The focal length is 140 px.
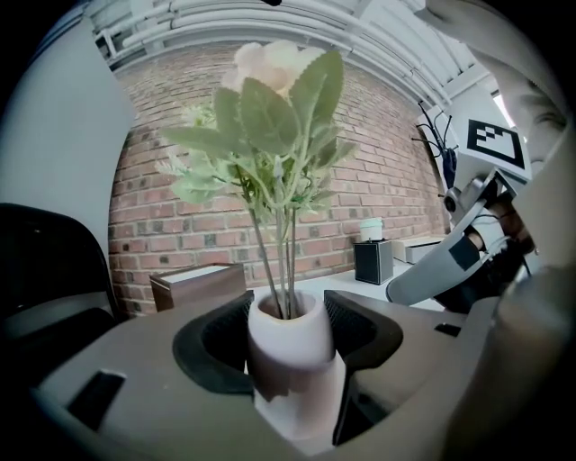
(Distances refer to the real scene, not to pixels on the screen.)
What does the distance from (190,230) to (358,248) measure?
550 millimetres

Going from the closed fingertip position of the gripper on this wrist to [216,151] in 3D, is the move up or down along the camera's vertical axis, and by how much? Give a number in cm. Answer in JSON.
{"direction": "up", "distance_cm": 9.5}

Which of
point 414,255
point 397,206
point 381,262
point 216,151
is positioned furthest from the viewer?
point 397,206

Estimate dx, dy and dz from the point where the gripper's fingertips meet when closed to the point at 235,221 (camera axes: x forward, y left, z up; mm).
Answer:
(333, 190, 76)

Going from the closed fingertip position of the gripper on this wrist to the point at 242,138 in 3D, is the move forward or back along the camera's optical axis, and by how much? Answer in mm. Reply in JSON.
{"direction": "back", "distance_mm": 50}

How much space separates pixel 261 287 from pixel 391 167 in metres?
0.942

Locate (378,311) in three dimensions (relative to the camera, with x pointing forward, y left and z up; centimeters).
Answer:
(5.0, -4.1, -3.8)

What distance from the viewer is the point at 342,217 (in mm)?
546

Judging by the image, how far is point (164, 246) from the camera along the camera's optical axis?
373mm

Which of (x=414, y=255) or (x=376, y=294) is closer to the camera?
(x=376, y=294)

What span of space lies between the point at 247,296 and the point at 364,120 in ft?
3.465

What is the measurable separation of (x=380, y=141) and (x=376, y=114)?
29.3 cm

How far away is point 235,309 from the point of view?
0.064 metres

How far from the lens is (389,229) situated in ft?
2.013

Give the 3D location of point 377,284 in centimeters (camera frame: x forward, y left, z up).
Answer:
(32.7, -24.8, -15.9)

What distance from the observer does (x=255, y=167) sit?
0.231ft

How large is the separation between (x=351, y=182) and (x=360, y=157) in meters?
0.180

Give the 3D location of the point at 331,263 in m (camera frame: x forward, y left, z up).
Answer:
(0.516, -0.168, -0.138)

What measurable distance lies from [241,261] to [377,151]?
904mm

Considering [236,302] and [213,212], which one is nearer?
[236,302]

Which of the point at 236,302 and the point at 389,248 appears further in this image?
the point at 389,248

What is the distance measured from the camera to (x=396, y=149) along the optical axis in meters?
0.712

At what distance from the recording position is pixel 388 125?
0.732 meters

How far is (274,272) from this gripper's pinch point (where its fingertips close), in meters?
0.367

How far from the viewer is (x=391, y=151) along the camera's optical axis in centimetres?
69.0

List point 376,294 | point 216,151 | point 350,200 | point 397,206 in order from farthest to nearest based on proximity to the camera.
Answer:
point 397,206, point 350,200, point 376,294, point 216,151

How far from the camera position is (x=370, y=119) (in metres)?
0.678
